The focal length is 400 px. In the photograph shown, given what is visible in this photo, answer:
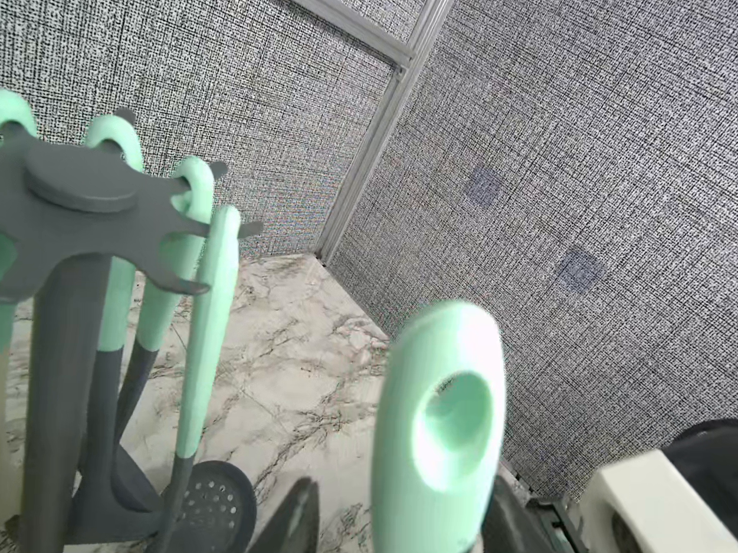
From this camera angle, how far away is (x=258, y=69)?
2.067ft

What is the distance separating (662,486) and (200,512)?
0.44 metres

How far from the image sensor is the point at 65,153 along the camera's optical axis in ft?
0.40

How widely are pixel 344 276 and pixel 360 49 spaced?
48.2 centimetres

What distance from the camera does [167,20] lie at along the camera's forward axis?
514mm

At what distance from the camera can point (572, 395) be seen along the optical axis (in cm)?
71.0

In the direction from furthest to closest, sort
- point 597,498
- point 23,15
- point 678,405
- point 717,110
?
point 678,405, point 717,110, point 23,15, point 597,498

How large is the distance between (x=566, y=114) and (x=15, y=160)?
0.73 metres

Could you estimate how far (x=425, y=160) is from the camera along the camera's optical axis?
0.82 m

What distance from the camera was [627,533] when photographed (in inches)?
4.07

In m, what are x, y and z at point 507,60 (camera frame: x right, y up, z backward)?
(0.253, 0.368, -0.697)

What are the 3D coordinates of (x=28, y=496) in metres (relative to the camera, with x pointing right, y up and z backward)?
(-0.156, -0.095, -0.194)

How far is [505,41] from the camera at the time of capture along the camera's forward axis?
2.279ft

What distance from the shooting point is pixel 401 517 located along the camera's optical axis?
74 mm

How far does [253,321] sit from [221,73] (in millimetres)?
370

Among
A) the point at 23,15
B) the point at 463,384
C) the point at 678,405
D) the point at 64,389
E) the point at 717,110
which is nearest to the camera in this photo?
the point at 463,384

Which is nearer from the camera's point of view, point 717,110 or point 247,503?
point 247,503

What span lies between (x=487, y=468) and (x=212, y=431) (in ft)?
1.69

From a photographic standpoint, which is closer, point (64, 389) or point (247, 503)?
point (64, 389)

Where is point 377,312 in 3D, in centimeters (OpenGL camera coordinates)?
(2.6, -8.1, -95.1)

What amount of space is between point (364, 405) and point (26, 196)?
60.6cm

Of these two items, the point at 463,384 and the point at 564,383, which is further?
the point at 564,383

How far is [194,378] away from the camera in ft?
0.53
